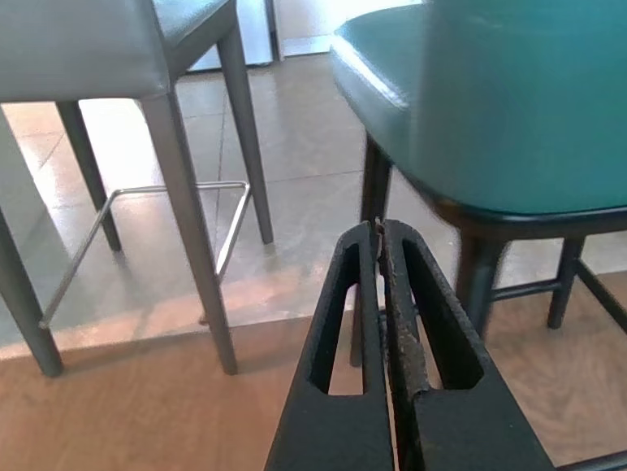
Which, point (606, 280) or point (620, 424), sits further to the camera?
point (606, 280)

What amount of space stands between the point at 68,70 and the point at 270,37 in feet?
6.264

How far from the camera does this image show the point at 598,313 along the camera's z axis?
1.017m

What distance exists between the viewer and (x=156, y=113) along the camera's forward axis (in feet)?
2.312

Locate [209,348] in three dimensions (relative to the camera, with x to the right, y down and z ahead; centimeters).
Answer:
(-20.8, 22.6, 104.3)

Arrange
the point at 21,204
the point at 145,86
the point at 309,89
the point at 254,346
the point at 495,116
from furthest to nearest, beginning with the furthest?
1. the point at 309,89
2. the point at 21,204
3. the point at 254,346
4. the point at 145,86
5. the point at 495,116

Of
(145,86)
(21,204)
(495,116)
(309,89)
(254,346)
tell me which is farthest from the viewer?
(309,89)

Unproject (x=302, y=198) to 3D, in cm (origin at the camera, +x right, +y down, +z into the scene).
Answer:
(-3.0, -10.2, 149.0)

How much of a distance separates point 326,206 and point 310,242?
17.0 cm

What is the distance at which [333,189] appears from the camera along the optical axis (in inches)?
59.73

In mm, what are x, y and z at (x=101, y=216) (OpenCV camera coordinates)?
(-485, -42, 1217)

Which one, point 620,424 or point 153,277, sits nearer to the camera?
point 620,424

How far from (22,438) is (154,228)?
2.096 ft

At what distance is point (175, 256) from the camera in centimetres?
131.4

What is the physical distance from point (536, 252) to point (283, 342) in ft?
2.065

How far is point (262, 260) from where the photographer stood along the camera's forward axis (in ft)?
4.152

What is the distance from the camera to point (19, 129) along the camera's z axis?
2153mm

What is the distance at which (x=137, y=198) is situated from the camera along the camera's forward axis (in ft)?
5.162

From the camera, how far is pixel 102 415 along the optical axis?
93.1cm

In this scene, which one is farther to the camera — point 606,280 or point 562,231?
point 606,280

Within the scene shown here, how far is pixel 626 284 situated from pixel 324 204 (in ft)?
2.509

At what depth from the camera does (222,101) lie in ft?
7.183

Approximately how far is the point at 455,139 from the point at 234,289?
2.950ft
